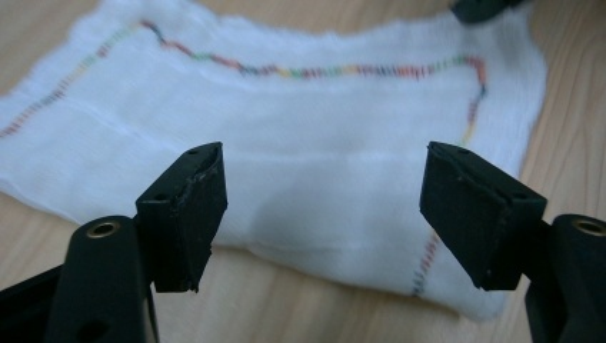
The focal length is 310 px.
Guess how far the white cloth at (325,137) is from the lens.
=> 15.6 cm
